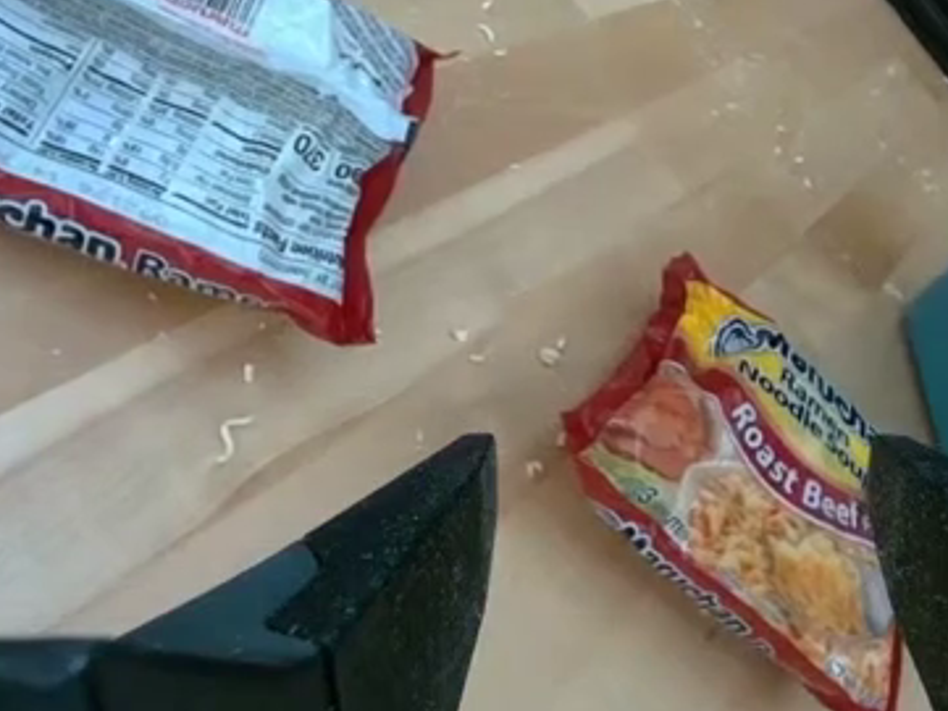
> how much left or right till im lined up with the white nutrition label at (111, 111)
left: 5.2 in
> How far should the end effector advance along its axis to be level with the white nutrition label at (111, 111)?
approx. 4.5 in
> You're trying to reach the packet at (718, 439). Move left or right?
right
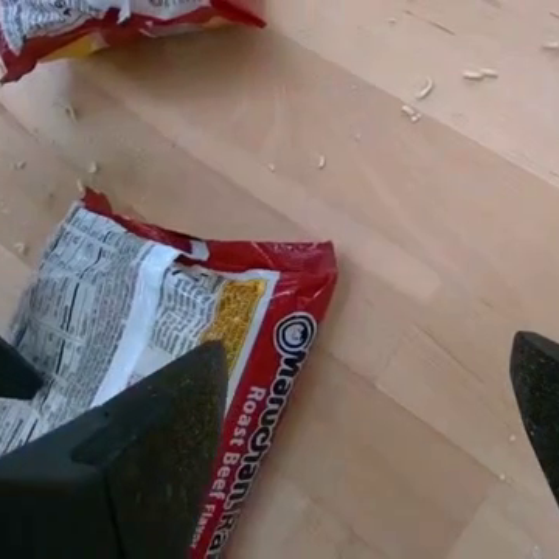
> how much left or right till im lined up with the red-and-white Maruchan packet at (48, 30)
left: 4.6 in
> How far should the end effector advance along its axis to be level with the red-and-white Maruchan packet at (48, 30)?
approx. 4.8 in
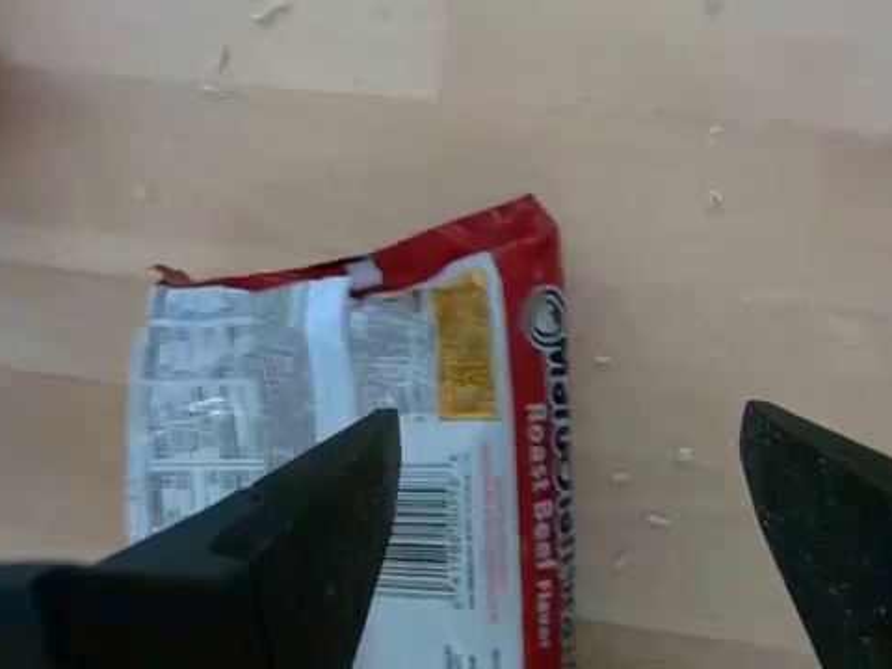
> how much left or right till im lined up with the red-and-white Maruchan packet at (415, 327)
left: 1.3 in
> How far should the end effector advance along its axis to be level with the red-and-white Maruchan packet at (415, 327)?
approx. 1.2 in
